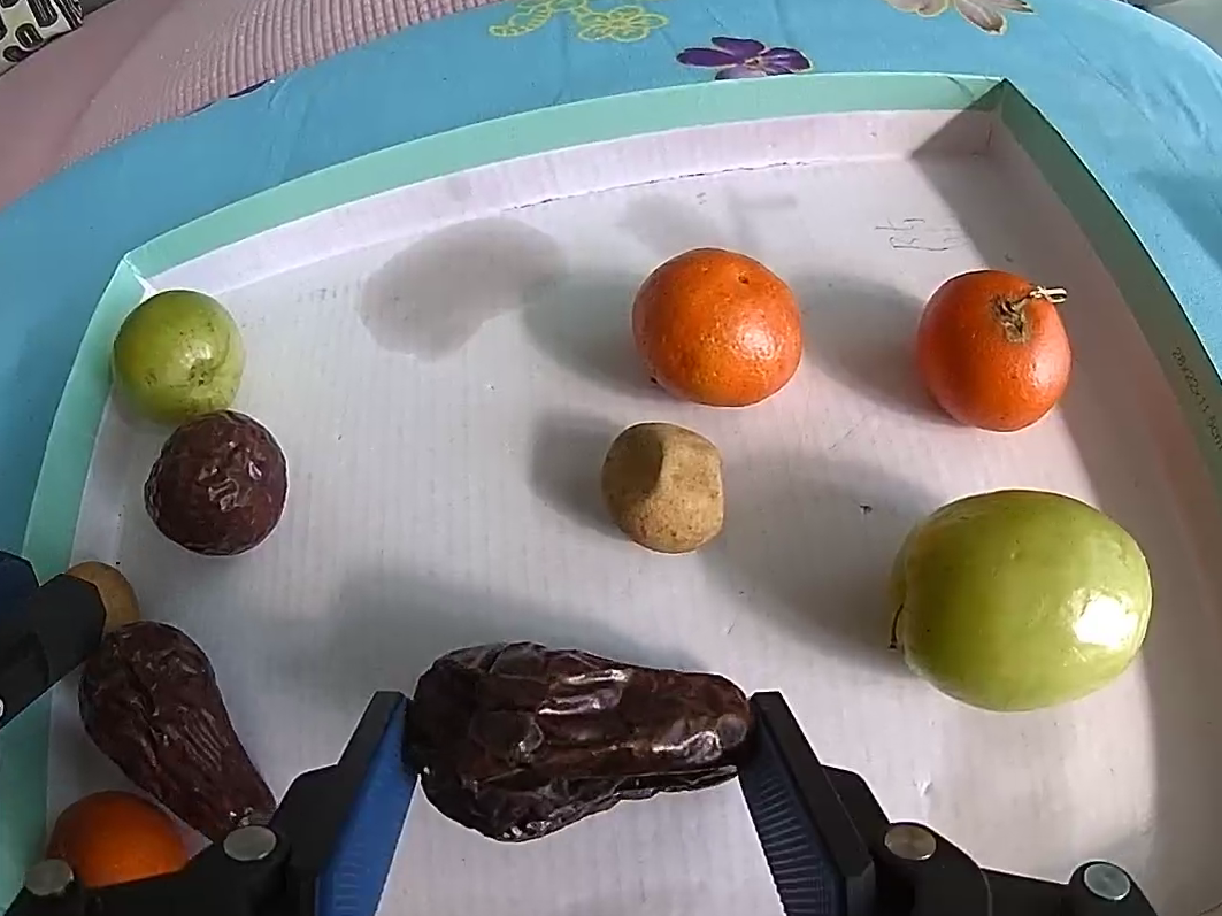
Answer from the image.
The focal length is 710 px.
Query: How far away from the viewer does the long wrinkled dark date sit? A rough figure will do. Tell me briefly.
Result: Roughly 99 mm from the viewpoint.
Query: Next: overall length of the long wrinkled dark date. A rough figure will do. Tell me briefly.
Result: About 54 mm.
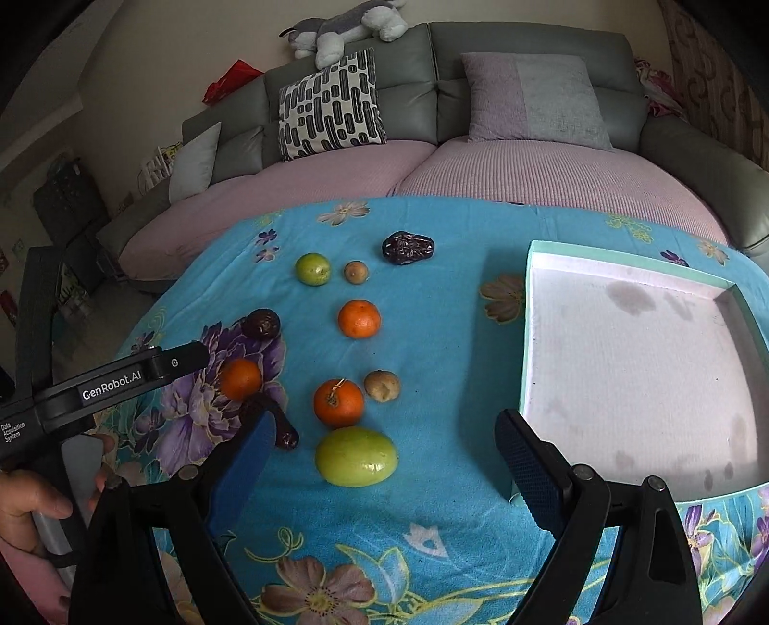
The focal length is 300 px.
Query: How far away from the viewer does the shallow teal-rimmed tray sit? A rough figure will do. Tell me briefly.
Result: Roughly 197 mm from the viewpoint.
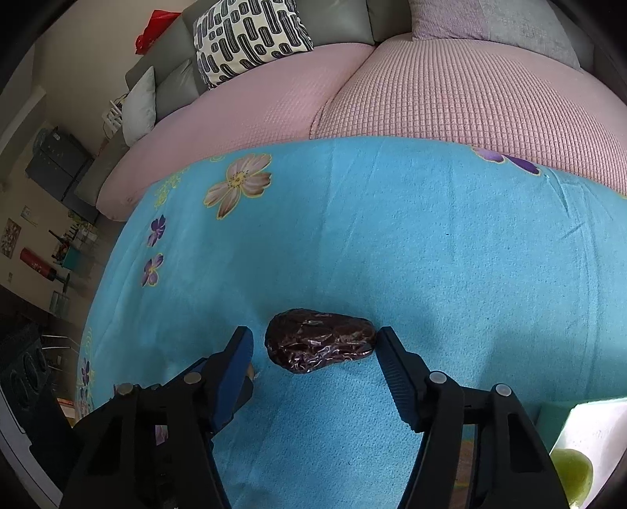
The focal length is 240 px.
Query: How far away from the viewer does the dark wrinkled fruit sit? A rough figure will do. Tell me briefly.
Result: Roughly 105 mm from the viewpoint.
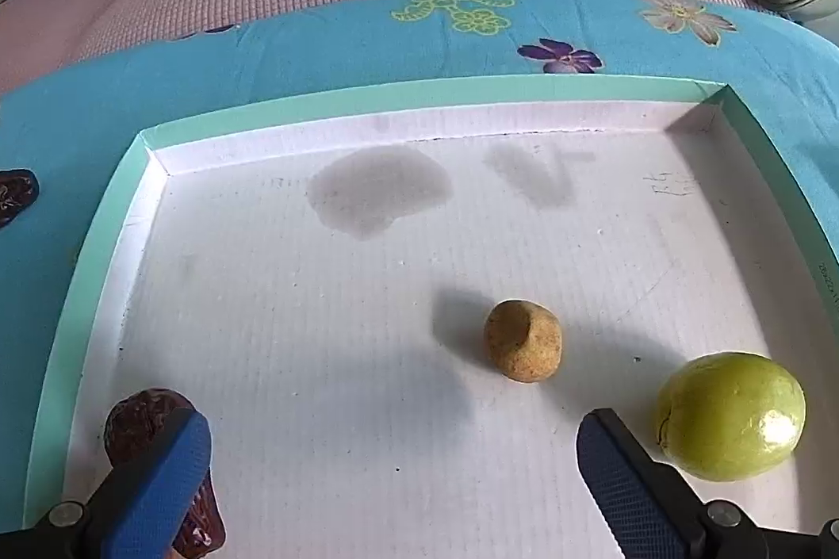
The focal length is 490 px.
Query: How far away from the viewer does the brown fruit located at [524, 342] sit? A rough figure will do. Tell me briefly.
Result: Roughly 135 mm from the viewpoint.
